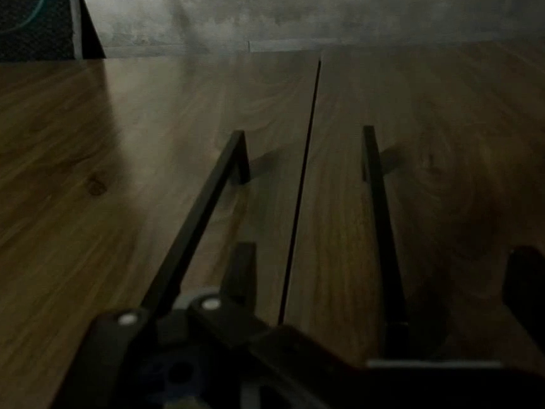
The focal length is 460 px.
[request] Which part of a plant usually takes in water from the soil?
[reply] The roots
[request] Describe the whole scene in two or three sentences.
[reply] A dimly lit view shows two brown wood-grain panels side by side with a narrow dark gap between them, each fitted with a long dark bar handle. A dark gripper reaches in from the bottom of the view. Beyond the panels is a mottled grey surface, with a dark patch in the top left corner.
[request] Depth estimate for the matching door located at [43, 203], please. Reply in plain English.
[reply] Close to 0.367 m.
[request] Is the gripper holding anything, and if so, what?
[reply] No object can be seen held in the gripper.
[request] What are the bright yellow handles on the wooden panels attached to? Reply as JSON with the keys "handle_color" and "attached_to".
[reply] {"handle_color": "black or very dark, not bright yellow", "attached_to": "the brown wood-grain panels, one handle on each"}
[request] Could you check if pixel [239, 305] is closer to the camera than 0.082 m?
[reply] no
